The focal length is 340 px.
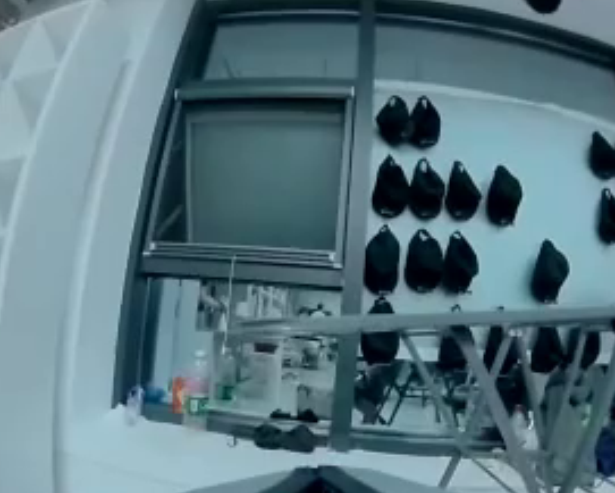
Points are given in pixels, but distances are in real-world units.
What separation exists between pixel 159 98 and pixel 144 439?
1493 millimetres

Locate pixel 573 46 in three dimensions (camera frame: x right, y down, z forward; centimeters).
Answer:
(154.2, -124.0, 161.8)

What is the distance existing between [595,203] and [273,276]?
1.570m

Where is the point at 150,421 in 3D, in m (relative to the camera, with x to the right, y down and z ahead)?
(-0.658, 0.708, 1.236)

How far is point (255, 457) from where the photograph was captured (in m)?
1.048

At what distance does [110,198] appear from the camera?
4.091ft

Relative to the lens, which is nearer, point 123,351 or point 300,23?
point 123,351

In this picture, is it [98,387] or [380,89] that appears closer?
[98,387]

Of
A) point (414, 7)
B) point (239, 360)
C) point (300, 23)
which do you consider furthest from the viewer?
point (300, 23)

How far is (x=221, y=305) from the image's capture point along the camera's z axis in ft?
5.374

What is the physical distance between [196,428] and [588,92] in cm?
269.7

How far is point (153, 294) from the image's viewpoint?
5.022 feet

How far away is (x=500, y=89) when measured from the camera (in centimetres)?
166.7

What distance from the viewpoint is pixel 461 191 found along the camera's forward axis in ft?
4.583

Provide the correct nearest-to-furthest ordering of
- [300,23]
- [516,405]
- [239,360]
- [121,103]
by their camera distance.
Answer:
[516,405]
[121,103]
[239,360]
[300,23]

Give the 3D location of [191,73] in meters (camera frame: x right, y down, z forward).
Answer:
(-0.627, -0.954, 1.774)

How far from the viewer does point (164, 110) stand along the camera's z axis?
156.6 cm

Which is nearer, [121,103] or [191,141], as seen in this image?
[121,103]

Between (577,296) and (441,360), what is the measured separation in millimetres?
720

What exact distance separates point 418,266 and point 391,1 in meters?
1.516

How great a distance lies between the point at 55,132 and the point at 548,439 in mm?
1846

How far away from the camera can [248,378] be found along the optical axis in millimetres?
1489

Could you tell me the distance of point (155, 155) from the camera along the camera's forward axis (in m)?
1.513
